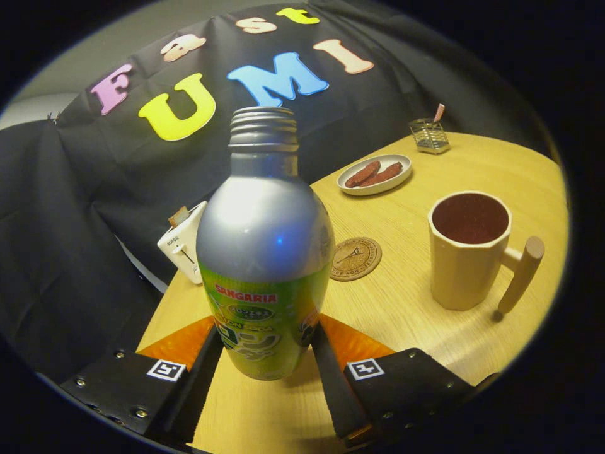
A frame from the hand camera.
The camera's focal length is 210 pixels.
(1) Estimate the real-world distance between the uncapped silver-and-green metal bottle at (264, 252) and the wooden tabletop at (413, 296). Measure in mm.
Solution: I get 216 mm.
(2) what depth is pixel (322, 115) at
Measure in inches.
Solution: Roughly 26.2 in.
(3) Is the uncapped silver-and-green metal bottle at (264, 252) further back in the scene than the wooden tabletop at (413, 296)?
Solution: No.
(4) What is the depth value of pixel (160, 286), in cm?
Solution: It's about 72.6 cm away.
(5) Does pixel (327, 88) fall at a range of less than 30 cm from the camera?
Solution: No.
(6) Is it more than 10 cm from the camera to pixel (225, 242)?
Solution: No.
